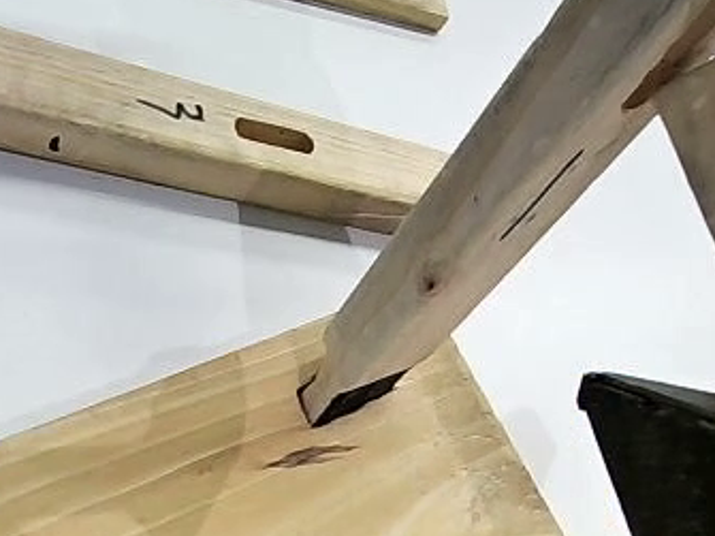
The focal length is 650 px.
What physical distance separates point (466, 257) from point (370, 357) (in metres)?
0.041

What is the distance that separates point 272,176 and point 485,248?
0.106 metres

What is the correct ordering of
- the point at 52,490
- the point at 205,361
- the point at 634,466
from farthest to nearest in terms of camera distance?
the point at 205,361 > the point at 52,490 > the point at 634,466

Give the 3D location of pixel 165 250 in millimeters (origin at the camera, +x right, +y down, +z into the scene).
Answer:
(-67, -7, 224)

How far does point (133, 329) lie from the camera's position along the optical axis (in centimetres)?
20.4

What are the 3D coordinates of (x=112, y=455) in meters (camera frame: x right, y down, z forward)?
(-0.066, 0.051, 0.164)

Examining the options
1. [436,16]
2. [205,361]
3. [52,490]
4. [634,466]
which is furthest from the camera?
[436,16]

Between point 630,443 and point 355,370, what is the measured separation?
0.319 ft

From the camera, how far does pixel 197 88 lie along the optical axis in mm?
241

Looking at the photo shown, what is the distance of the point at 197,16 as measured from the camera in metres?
0.289

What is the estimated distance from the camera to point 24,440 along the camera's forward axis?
0.508 feet

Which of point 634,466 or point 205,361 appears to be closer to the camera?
point 634,466

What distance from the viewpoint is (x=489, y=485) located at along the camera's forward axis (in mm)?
220

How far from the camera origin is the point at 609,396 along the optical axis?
98 mm

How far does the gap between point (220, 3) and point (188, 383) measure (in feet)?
0.622

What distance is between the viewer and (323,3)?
1.092 ft

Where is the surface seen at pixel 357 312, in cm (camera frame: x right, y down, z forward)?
(0.0, 1.2, 17.6)

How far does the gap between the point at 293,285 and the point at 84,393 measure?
9.0 cm

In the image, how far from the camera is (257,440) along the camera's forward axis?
187 millimetres

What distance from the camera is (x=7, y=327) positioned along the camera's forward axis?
0.183m

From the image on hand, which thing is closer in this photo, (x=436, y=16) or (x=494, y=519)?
(x=494, y=519)

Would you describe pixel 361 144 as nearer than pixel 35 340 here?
No
